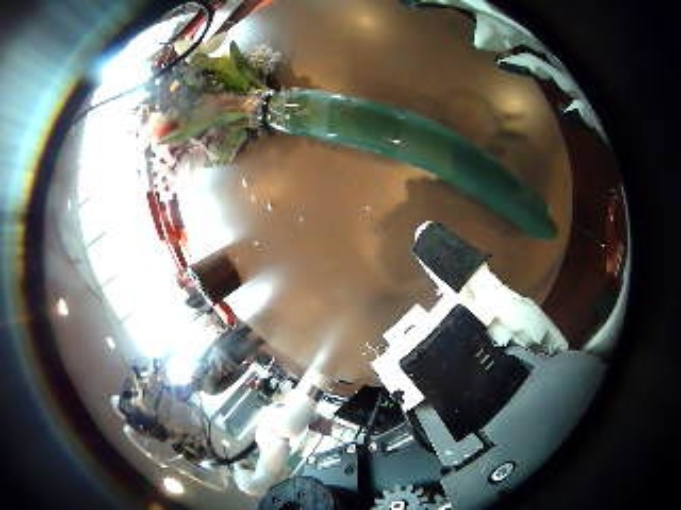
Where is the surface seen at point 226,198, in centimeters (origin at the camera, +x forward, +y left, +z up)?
(24.9, 19.7, 9.6)

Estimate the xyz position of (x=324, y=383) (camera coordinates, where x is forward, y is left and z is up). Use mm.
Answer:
(443, 35, -448)

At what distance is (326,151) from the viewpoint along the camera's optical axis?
14.0cm

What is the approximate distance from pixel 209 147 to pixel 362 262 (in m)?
0.232

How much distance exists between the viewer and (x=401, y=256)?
154 mm

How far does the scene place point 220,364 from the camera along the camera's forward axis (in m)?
1.168

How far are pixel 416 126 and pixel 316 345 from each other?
1.337 ft

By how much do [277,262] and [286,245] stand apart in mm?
46

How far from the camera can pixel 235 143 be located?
0.504 ft

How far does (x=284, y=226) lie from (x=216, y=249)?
0.983 feet

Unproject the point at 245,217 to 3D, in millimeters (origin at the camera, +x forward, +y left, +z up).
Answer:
(245, 149, 56)

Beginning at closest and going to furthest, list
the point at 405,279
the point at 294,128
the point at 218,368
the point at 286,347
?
the point at 294,128 → the point at 405,279 → the point at 286,347 → the point at 218,368

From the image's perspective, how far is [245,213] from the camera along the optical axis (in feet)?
0.786

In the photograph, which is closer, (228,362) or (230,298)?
(230,298)

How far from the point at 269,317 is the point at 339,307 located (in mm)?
256

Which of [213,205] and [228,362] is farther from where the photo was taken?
[228,362]

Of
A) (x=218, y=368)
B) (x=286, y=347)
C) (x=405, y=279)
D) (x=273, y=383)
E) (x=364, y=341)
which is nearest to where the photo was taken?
(x=405, y=279)

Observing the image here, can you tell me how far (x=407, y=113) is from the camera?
0.238 feet

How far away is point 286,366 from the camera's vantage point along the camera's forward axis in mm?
3670

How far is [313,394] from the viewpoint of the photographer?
0.403m

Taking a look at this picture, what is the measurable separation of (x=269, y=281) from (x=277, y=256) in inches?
3.23

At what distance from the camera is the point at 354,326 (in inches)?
9.45

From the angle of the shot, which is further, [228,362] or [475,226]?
[228,362]
